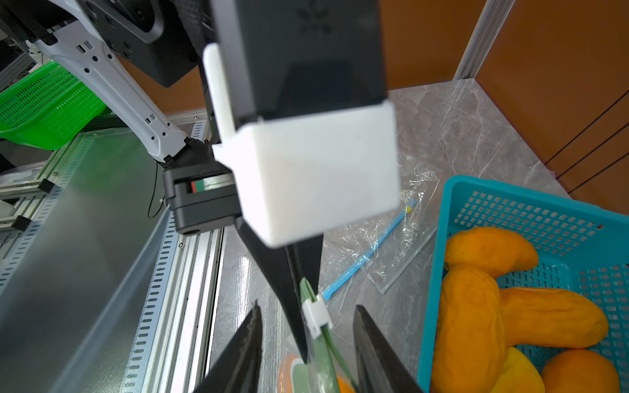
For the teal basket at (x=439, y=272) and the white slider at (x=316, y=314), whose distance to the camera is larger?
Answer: The teal basket.
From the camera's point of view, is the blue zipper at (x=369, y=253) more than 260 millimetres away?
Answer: Yes.
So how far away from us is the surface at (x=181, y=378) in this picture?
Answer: Approx. 356 millimetres.
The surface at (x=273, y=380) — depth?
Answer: Approx. 340 millimetres.
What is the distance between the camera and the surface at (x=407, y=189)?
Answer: Approx. 484 millimetres.
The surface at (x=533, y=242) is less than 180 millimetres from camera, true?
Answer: No.
